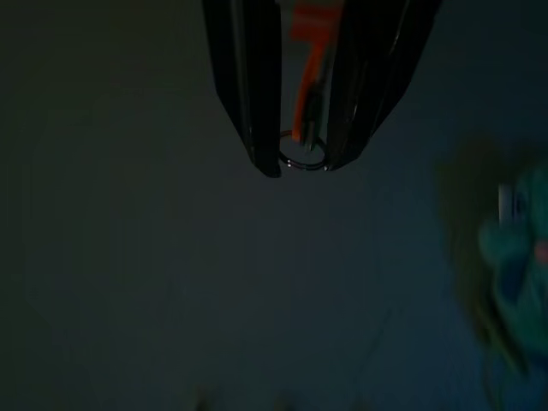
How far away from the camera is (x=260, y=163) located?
99mm

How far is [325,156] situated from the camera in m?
0.11

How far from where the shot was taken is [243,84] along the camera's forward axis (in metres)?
0.07

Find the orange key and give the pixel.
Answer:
(309,73)

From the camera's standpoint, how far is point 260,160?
9.8 cm

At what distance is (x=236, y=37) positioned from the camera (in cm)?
6.6
